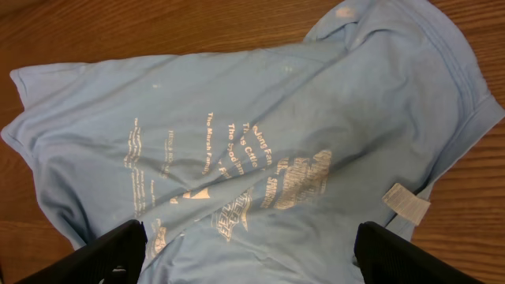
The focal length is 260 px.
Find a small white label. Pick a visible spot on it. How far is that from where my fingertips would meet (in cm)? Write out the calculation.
Where the fingertips would meet: at (249, 234), depth ≈ 9.5 cm
Small white label: at (409, 206), depth ≈ 26.6 cm
Forward = object depth - fingertip depth = 26.6 - 9.5 = 17.1 cm
Right of the fingertips ≈ 16.6 cm
Down from the fingertips ≈ 3.4 cm
Distance = sqrt(forward^2 + right^2 + down^2) = sqrt(17.1^2 + 16.6^2 + 3.4^2) = 24.1 cm
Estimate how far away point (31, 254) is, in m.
0.485
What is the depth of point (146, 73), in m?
0.369
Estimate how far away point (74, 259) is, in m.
0.063
